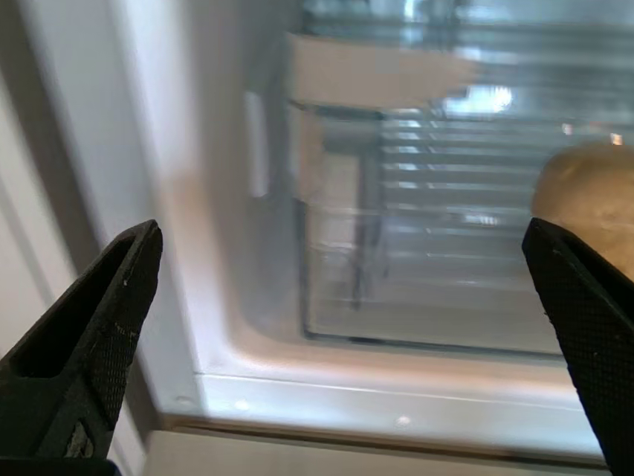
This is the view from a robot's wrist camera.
### I'd like to know the distance between pixel (175, 13) and pixel (140, 396). Give it in m. A rough figure will do.
0.20

### Quick check: how far is pixel (172, 426) from pixel (399, 418)? Give it in m. A rough figure will do.
0.12

### I'd like the distance from the camera to pixel (172, 426). Give it in m. A rough figure will do.
0.26

### Camera-to-pixel (175, 13) range? Give it in m. A rough figure will do.
0.17

### Under 0.3 m from the camera, pixel (325, 435)? (Y/N)
Y.

### What's the range from the camera to pixel (140, 396)? Give it in m. A rough figure will do.
0.26

### I want to know how far pixel (73, 128) is from pixel (325, 435). Give it in m. A rough figure will do.
0.19

